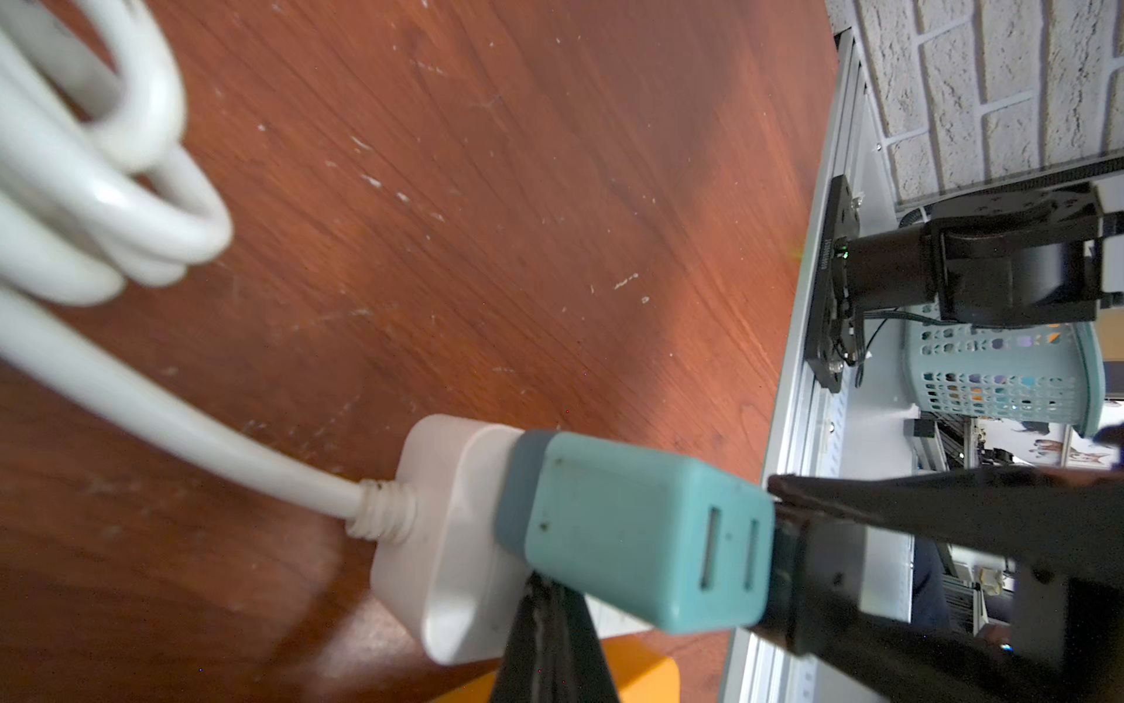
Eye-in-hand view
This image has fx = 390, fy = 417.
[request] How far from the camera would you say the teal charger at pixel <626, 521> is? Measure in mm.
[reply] 68 mm
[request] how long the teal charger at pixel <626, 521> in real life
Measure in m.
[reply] 0.058 m
